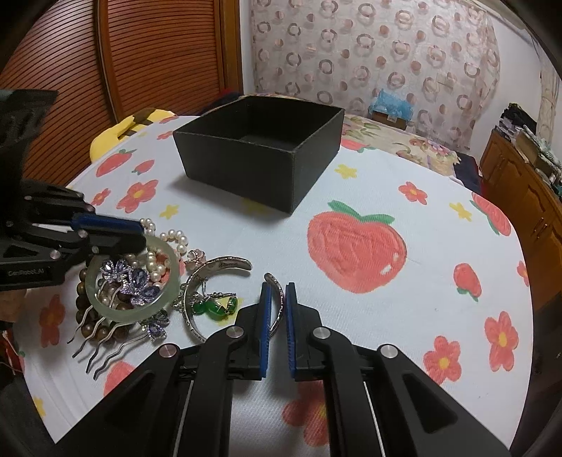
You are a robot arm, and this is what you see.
Find the distance between pixel <191, 249> and the camera. (Unit: mm) Return JSON. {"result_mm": 154}
How far does the camera sit from pixel <246, 78> in mm? Return JSON. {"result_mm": 1833}
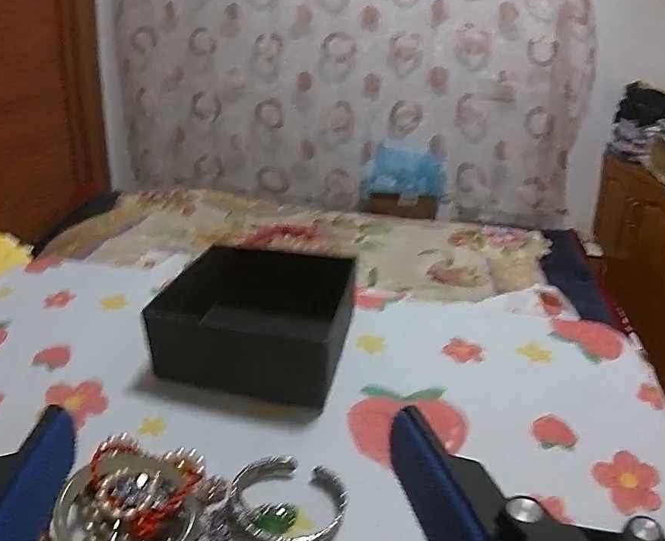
Find the distance between pixel <577, 263> and the camera. (Unit: mm) Return JSON. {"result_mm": 1234}
How far does the camera sit from pixel <589, 324> in mm? Return JSON. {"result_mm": 412}
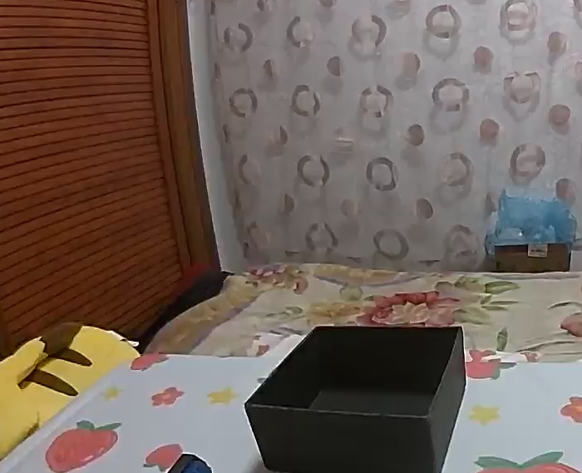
Find the distance between pixel <366, 90> and the camera. (Unit: mm) Return JSON. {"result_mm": 2183}
How far does the camera sit from pixel <341, 375> in mm? Return JSON. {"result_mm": 429}
